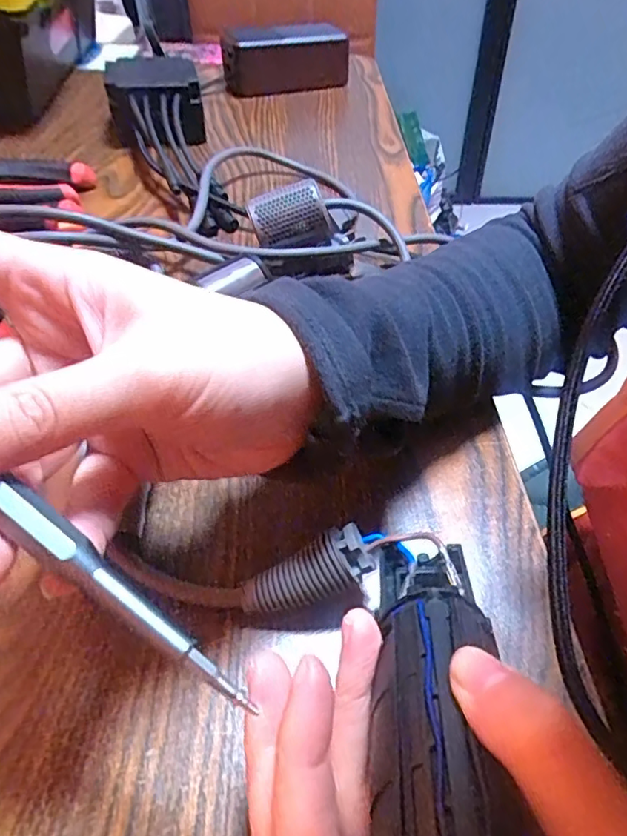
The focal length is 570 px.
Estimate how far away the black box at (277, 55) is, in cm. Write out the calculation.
Endpoints: (222, 63), (349, 55)
Real size: about 13.2 cm
Apparent size = sqrt((349 - 222)^2 + (63 - 55)^2) = 127 px
Depth = focal length * real size / apparent size = 570 * 13.2 / 127 = 59.2 cm
